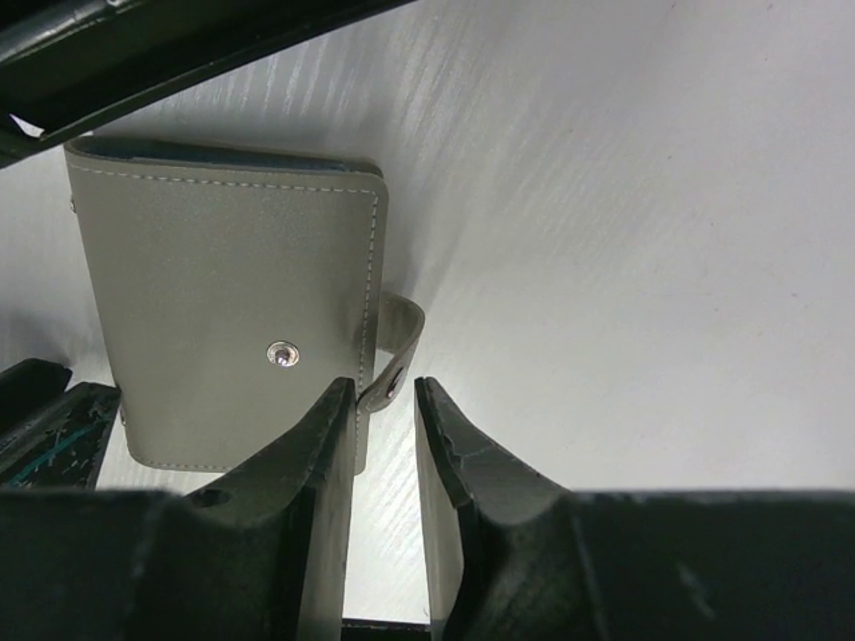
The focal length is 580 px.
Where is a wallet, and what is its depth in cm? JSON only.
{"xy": [233, 234], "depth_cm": 14.0}
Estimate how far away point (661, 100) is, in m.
0.155
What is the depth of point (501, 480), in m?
0.082
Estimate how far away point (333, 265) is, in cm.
14.5
